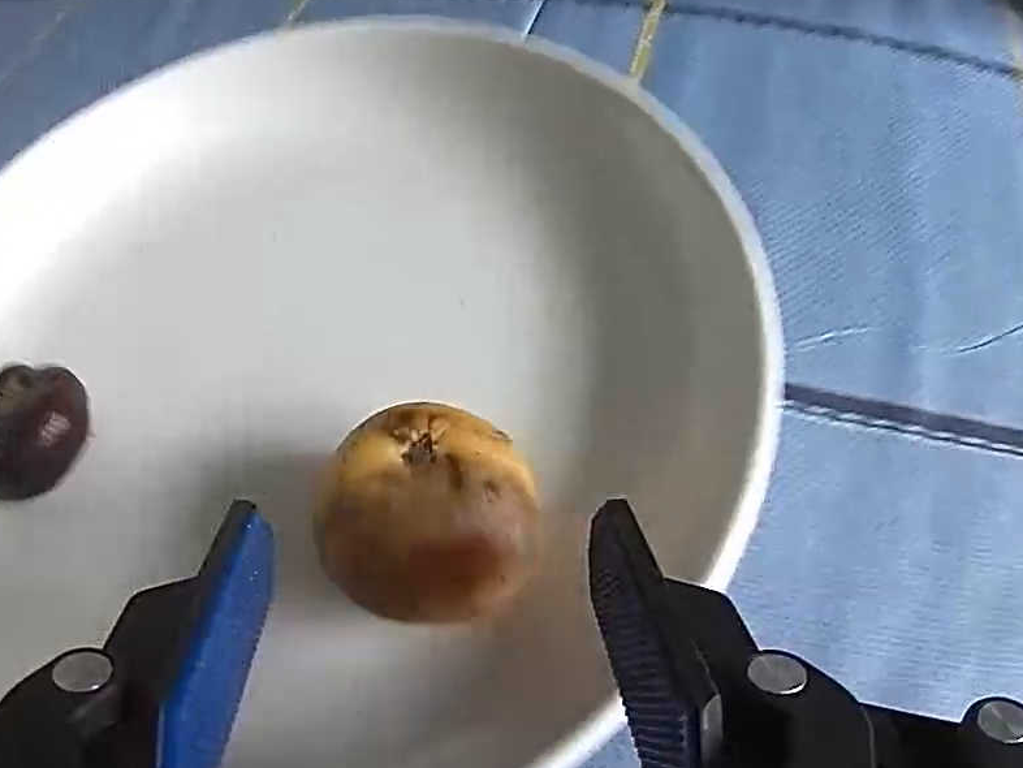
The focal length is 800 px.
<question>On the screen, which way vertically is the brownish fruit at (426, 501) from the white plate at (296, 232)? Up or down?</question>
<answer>down</answer>
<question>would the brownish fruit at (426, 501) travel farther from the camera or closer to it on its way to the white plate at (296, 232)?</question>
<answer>farther</answer>
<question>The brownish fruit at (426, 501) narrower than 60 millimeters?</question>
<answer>Yep</answer>
